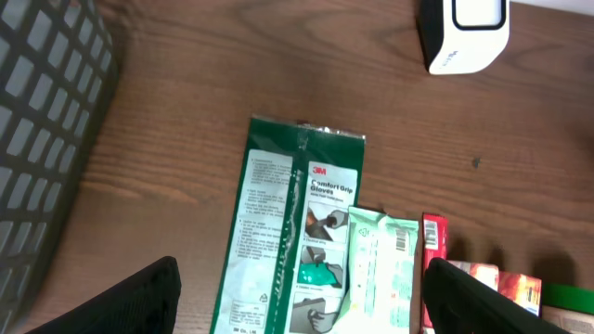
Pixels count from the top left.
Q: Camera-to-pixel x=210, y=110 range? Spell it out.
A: thirty-six centimetres
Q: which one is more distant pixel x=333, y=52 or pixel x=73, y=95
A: pixel x=333, y=52
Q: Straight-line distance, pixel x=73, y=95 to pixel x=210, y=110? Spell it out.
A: thirteen centimetres
